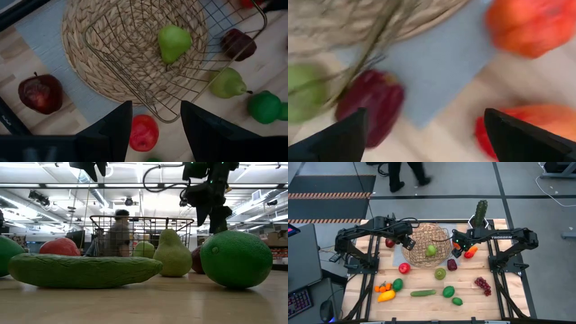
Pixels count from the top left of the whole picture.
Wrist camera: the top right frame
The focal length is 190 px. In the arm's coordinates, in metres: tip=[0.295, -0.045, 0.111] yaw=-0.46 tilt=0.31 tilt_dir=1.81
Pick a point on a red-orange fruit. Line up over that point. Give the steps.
Red-orange fruit: pixel (556, 121)
Going straight down, the gripper lands at: (440, 87)
Gap right in the picture: about 0.108 m
Gap up in the picture: about -0.021 m
Picture right, in the arm's axes = (cos(yaw), sin(yaw)) = (cos(-0.46), sin(-0.46)) = (0.896, -0.444)
Picture up, in the arm's axes = (-sin(yaw), cos(yaw)) = (0.444, 0.896)
Move = gap right * picture right + gap up * picture up = 0.108 * (0.896, -0.444) + (-0.021) * (0.444, 0.896) = (0.087, -0.067) m
Goal = tip + move = (0.295, -0.045) + (0.087, -0.067) = (0.382, -0.112) m
Distance to move = sqrt(0.087^2 + (-0.067)^2) = 0.110 m
Lined up to begin with (within 0.02 m)? 0.110 >= 0.02, so no
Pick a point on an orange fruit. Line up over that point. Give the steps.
Orange fruit: pixel (533, 15)
Going straight down, the gripper lands at: (440, 87)
Gap right in the picture: about 0.074 m
Gap up in the picture: about 0.068 m
Picture right, in the arm's axes = (cos(yaw), sin(yaw)) = (cos(-0.46), sin(-0.46)) = (0.896, -0.444)
Picture up, in the arm's axes = (-sin(yaw), cos(yaw)) = (0.444, 0.896)
Move = gap right * picture right + gap up * picture up = 0.074 * (0.896, -0.444) + 0.068 * (0.444, 0.896) = (0.096, 0.028) m
Goal = tip + move = (0.295, -0.045) + (0.096, 0.028) = (0.391, -0.017) m
Distance to move = sqrt(0.096^2 + 0.028^2) = 0.100 m
Lined up to begin with (within 0.02 m)? 0.100 >= 0.02, so no
